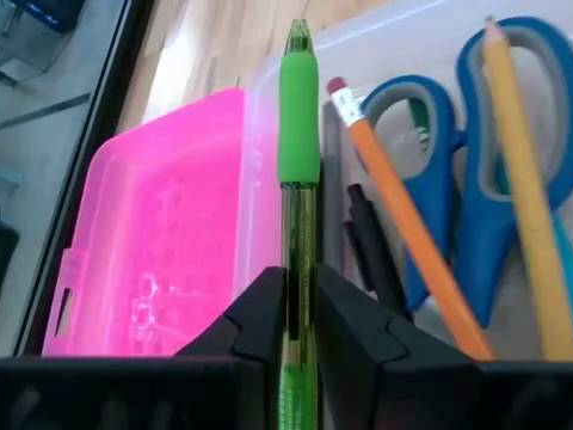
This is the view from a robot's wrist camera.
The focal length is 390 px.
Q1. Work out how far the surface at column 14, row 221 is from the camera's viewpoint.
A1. It's roughly 2.324m from the lens.

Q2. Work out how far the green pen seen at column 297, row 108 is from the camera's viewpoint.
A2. It's roughly 0.099m from the lens.

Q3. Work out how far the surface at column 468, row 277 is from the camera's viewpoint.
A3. It's roughly 0.117m from the lens.

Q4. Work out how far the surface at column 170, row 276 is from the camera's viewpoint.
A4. It's roughly 0.214m from the lens.

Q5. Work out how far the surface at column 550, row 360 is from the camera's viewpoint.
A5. It's roughly 0.100m from the lens.

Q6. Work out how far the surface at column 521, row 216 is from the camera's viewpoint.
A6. It's roughly 0.108m from the lens.

